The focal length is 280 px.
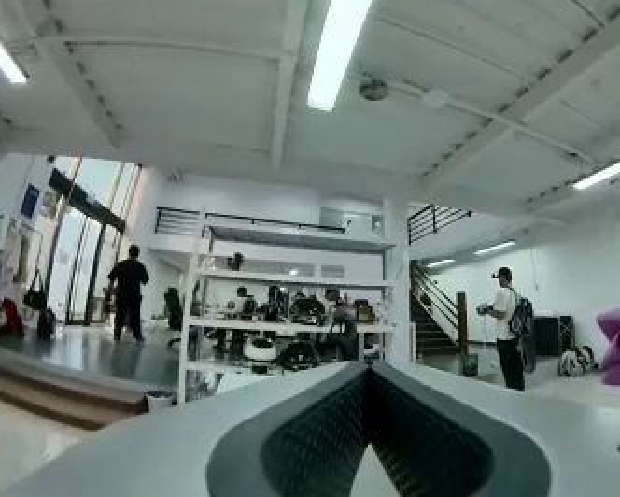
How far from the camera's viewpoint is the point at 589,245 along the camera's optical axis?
3.447 metres

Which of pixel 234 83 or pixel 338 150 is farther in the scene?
pixel 338 150

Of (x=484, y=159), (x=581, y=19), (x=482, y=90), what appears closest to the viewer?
(x=581, y=19)

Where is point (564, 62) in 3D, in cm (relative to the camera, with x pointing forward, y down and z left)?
(128.3, -137.7, -182.0)

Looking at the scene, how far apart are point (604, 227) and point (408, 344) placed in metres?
4.175

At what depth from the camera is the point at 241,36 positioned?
168.3 cm

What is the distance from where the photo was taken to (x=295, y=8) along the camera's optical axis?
1.272 meters

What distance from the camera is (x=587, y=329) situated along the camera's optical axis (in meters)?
3.393

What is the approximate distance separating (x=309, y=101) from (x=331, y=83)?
247mm

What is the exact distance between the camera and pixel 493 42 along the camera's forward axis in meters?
1.374

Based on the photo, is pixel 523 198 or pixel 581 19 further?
pixel 523 198

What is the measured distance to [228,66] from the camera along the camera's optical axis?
1.992 metres

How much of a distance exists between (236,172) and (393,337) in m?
2.516

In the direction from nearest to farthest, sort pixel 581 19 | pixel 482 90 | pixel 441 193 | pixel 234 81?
pixel 581 19
pixel 482 90
pixel 234 81
pixel 441 193

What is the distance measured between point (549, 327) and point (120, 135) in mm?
7032

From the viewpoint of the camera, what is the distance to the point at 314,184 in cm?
333.1

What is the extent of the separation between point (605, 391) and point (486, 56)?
4.291 m

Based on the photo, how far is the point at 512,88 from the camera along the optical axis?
171.8 cm

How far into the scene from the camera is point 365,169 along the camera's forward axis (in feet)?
11.034

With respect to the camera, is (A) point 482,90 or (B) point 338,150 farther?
(B) point 338,150

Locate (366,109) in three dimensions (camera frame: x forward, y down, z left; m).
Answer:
(2.334, -1.265, -0.485)

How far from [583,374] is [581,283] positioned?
1617mm

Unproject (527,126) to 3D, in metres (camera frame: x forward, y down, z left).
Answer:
(1.897, -1.092, -1.903)
